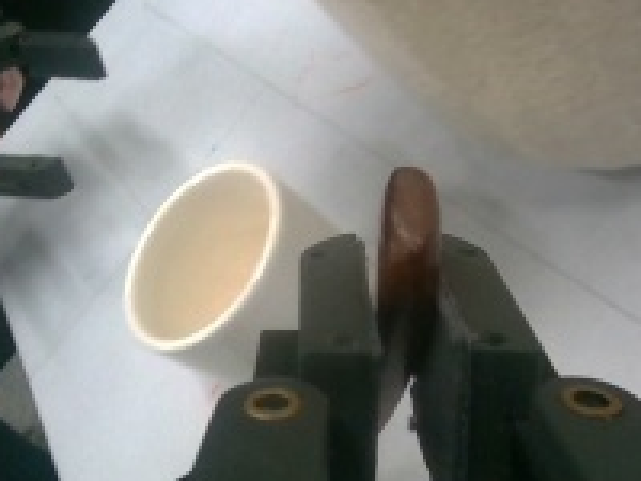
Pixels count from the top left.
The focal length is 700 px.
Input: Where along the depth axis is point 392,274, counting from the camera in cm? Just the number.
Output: 9.3
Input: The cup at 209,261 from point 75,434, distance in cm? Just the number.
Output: 14.4
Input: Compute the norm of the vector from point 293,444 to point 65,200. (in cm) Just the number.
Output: 40.6
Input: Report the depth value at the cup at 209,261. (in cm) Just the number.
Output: 23.5
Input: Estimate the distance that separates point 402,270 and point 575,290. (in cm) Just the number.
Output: 13.1
